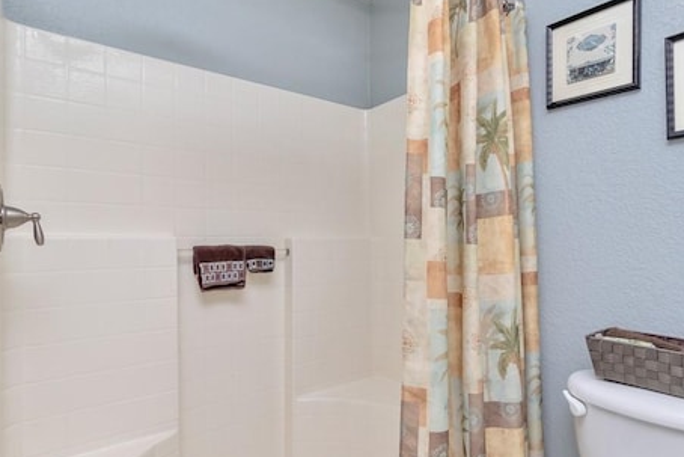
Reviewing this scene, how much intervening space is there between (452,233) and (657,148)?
571 mm

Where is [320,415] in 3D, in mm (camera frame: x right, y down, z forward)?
(-90, 833, 1825)

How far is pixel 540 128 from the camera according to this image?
4.21 feet

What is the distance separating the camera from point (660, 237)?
102 centimetres

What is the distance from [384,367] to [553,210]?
3.78 feet

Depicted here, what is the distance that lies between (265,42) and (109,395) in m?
1.54

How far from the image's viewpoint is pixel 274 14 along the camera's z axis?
1.96m

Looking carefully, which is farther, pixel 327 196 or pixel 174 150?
pixel 327 196

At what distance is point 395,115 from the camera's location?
2005mm

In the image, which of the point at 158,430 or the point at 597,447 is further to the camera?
the point at 158,430

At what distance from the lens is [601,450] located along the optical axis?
94 cm

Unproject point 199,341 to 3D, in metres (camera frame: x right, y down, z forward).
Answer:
(-0.55, 0.45, 1.67)

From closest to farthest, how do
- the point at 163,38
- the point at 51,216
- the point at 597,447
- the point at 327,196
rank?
the point at 597,447, the point at 51,216, the point at 163,38, the point at 327,196

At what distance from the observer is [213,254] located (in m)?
1.64

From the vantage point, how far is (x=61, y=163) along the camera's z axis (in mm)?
1433

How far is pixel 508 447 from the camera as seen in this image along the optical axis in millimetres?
1097

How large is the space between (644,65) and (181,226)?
1585 mm

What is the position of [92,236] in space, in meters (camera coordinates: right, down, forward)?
(-0.82, 0.03, 1.45)

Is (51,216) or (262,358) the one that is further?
(262,358)

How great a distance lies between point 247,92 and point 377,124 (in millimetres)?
647

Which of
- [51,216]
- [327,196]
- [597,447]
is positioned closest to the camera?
[597,447]

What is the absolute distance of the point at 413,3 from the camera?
1077 mm

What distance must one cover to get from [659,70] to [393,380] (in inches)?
62.1
